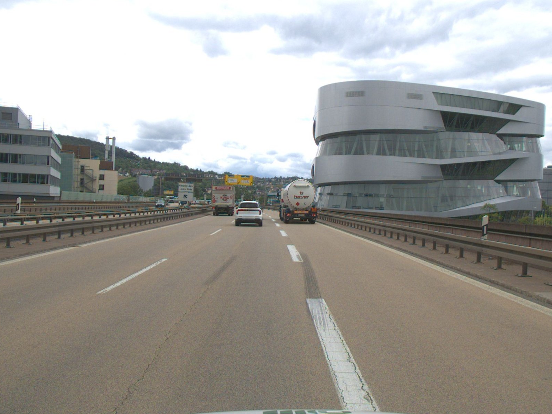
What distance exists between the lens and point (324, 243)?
2263 centimetres

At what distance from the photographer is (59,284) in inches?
412

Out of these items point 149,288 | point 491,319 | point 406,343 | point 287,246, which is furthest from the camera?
point 287,246

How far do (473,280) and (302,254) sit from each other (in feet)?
22.0

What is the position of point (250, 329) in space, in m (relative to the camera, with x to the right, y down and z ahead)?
(-0.31, 1.46, 6.94)

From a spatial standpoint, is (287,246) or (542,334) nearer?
(542,334)

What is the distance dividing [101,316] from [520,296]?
701cm

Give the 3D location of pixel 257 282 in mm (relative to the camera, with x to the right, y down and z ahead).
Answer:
(-362, 1420, 10970)

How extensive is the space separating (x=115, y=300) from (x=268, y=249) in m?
10.4

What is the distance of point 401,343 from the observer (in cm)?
641

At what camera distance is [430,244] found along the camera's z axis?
21.0 metres

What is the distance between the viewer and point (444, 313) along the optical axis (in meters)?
8.13

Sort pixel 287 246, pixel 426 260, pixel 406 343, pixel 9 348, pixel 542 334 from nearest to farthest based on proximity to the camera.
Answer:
1. pixel 9 348
2. pixel 406 343
3. pixel 542 334
4. pixel 426 260
5. pixel 287 246

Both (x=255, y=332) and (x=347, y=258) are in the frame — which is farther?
(x=347, y=258)

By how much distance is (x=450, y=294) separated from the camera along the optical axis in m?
9.82

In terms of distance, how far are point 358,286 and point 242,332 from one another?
14.3 feet

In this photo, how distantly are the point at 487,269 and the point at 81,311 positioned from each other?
937cm

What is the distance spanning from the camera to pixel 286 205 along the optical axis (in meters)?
50.5

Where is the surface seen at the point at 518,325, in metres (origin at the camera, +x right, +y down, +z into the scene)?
(3.20, 1.49, 7.35)

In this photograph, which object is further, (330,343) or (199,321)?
(199,321)

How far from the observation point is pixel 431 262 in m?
15.3

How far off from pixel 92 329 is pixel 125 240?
52.3 ft

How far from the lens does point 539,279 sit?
11.4 metres
